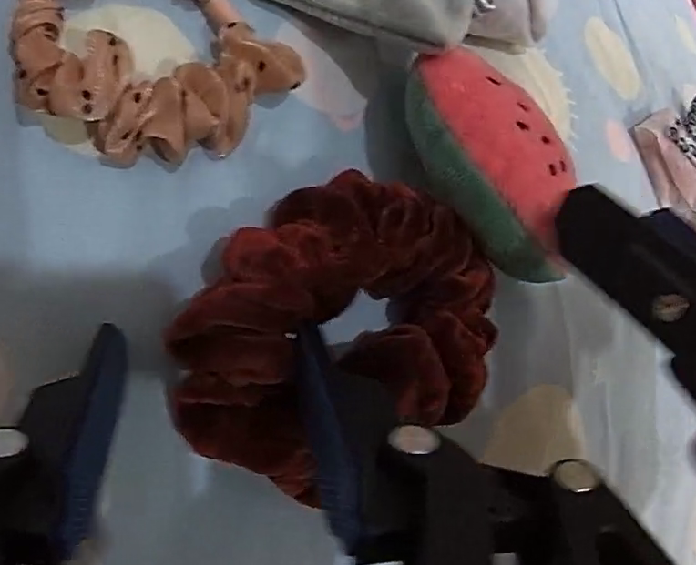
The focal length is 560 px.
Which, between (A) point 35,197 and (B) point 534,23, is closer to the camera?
(A) point 35,197

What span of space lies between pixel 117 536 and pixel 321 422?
0.190 ft

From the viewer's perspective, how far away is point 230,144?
13.2 centimetres

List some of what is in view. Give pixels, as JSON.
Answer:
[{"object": "tan dotted scrunchie", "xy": [139, 46]}, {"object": "dark red velvet scrunchie", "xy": [342, 317]}]

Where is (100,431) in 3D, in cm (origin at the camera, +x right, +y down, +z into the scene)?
(-4.0, 2.7, 8.7)

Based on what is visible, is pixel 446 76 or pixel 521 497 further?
pixel 446 76

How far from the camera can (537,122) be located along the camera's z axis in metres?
0.143

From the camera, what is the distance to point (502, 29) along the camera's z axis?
0.601 feet

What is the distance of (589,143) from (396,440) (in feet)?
0.579

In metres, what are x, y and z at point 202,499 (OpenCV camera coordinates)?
(-0.031, 0.052, 0.122)

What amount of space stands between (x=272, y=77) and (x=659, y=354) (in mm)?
196

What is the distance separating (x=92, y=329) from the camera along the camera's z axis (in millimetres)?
117

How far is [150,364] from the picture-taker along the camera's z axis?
0.122m

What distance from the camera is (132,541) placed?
11.3cm

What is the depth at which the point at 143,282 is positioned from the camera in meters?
0.124

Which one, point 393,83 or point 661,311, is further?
point 393,83

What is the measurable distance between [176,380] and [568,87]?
19.3cm

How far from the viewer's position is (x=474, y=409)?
163mm
